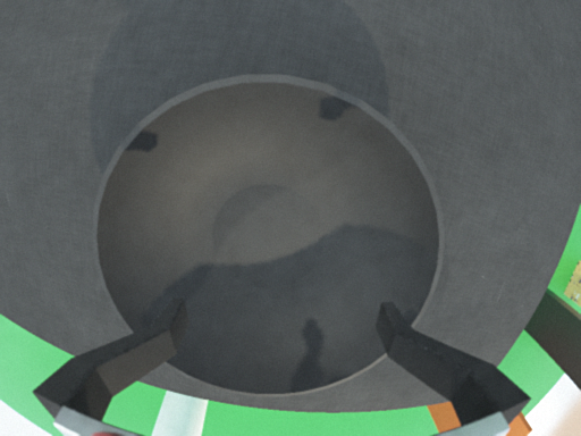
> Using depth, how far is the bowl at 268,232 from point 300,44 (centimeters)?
approx. 11 cm
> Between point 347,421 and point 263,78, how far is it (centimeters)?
approx. 211 cm
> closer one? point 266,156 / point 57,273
point 266,156
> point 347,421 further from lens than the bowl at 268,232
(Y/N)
Y
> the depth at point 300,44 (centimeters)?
approx. 13 cm
